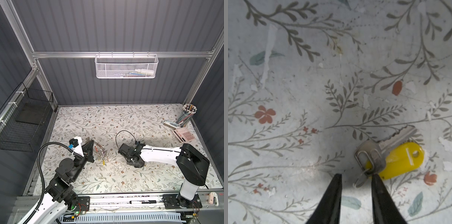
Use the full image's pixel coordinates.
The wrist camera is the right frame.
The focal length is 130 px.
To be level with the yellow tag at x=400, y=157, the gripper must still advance 1.4 cm.
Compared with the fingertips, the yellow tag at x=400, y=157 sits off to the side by 3.6 cm to the right.
